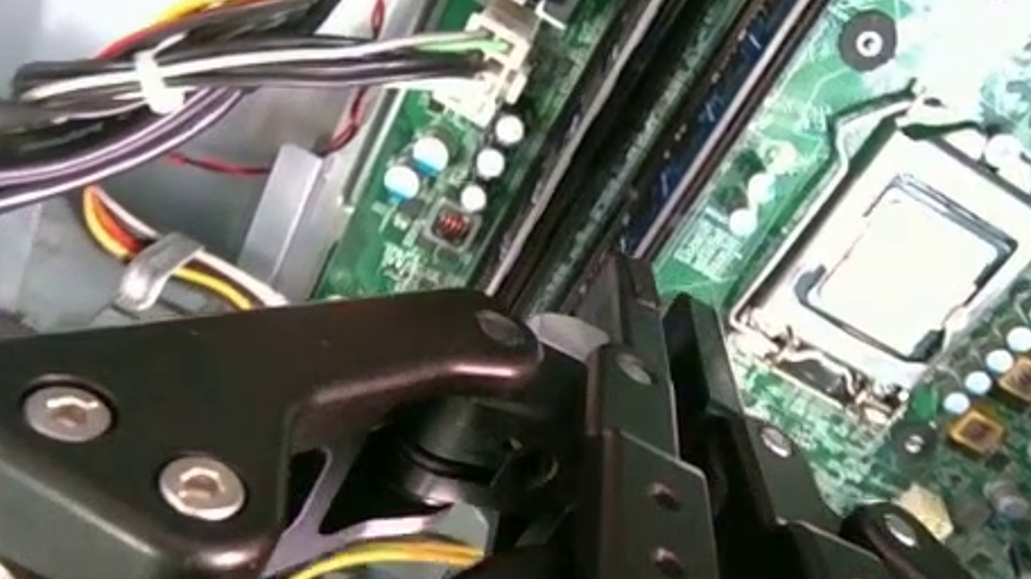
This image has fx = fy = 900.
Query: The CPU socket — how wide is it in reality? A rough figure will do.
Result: 66 millimeters
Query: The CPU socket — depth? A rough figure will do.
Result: 203 millimeters
